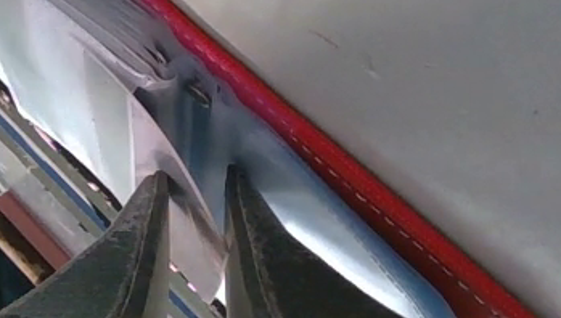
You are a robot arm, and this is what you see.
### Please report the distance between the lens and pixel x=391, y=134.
~10.7 cm.

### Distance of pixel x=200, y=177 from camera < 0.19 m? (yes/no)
Yes.

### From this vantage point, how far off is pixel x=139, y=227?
~10.6 cm.

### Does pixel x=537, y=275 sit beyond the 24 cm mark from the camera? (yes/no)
No.

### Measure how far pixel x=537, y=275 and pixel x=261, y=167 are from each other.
~5.1 cm.

